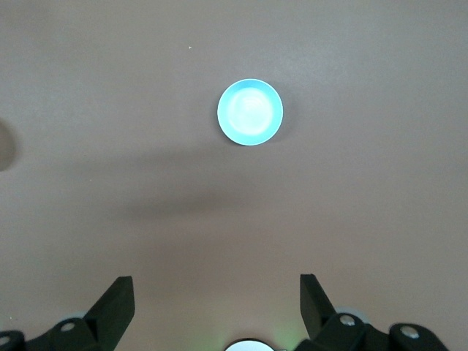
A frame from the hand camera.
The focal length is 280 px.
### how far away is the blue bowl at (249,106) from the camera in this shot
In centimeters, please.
In camera coordinates, the blue bowl at (249,106) has a depth of 55.4 cm.

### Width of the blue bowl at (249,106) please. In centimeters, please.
The blue bowl at (249,106) is roughly 12.3 cm across.

